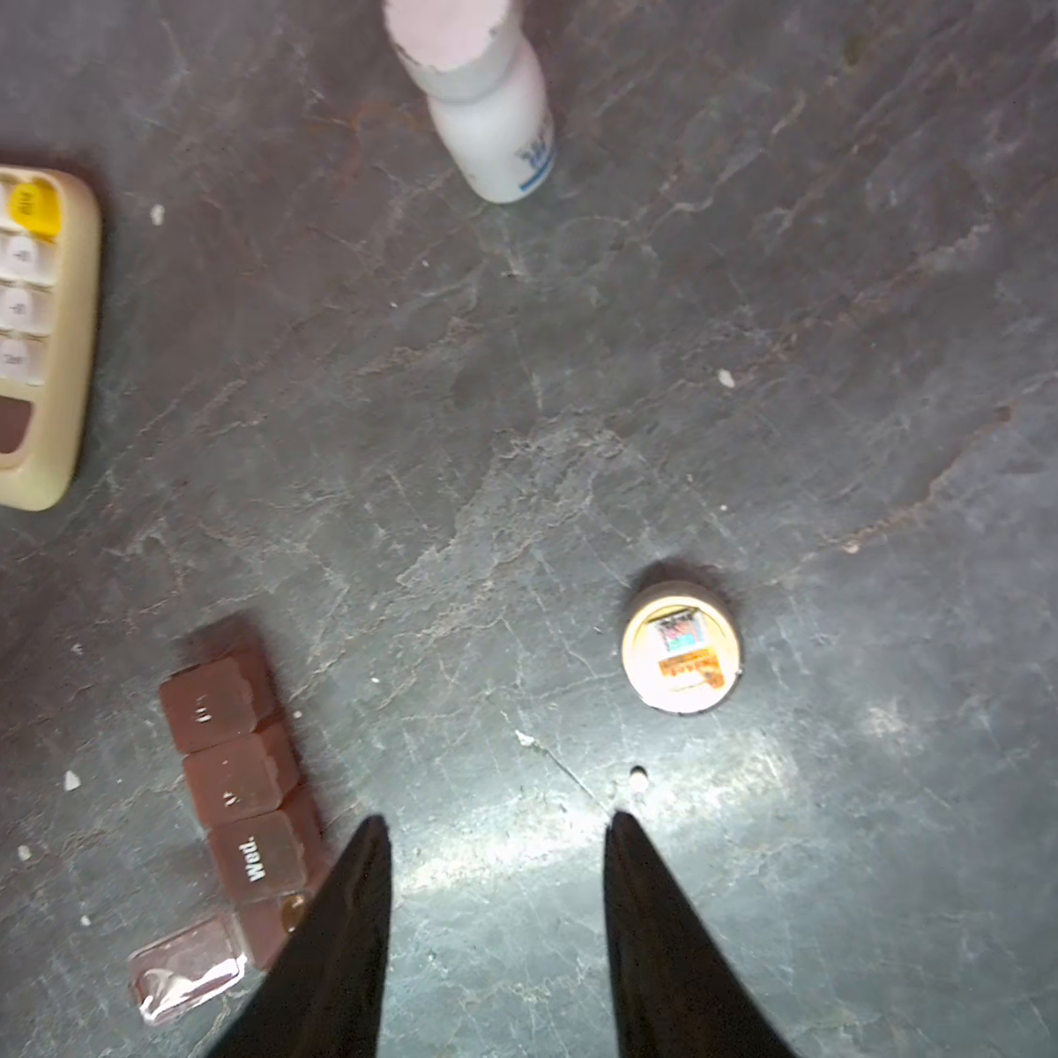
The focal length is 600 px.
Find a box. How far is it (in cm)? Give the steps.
Pixel: (241, 778)
Endpoints: (192, 797), (296, 758)
Apparent size = sqrt((296 - 192)**2 + (797 - 758)**2) = 111 px
Real size ~ 4.2 cm
Distance from the camera = focal length * real size / apparent size = 600 * 4.2 / 111 = 22.7 cm
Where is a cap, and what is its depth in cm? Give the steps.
Pixel: (681, 649)
Endpoints: (621, 648), (741, 648)
Apparent size = 741 - 621 = 120 px
Real size ~ 3.8 cm
Distance from the camera = focal length * real size / apparent size = 600 * 3.8 / 120 = 19.0 cm
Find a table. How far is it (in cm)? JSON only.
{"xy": [937, 549], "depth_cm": 18.7}
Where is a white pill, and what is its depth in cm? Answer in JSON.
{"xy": [637, 778], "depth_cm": 21.2}
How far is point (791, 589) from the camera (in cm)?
19.8
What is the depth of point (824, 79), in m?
0.186
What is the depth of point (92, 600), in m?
0.268
